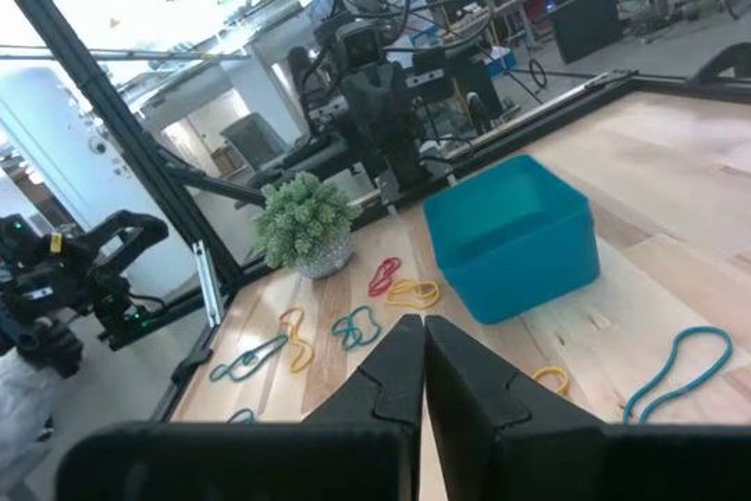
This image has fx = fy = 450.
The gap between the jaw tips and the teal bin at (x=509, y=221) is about 398 millimetres.
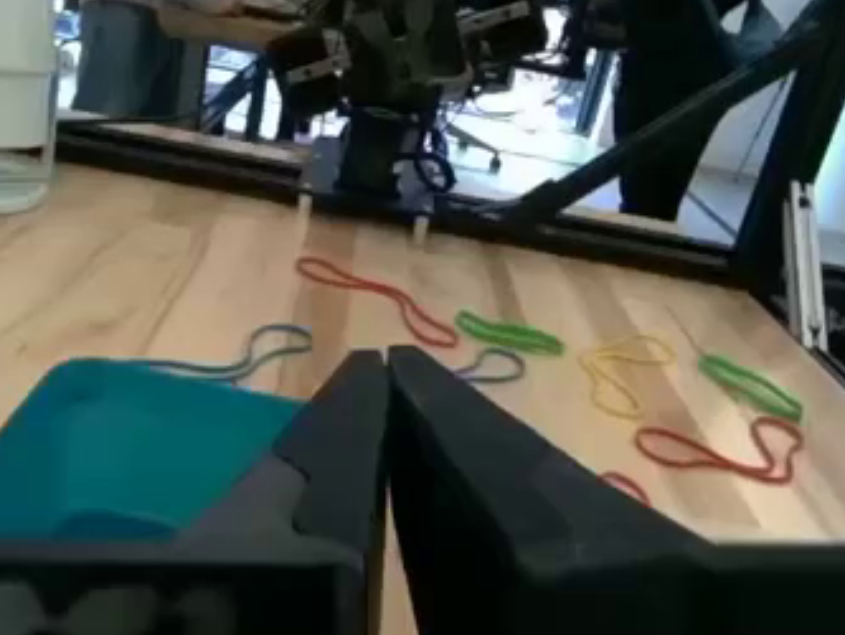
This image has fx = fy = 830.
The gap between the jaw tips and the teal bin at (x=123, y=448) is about 258 millimetres.
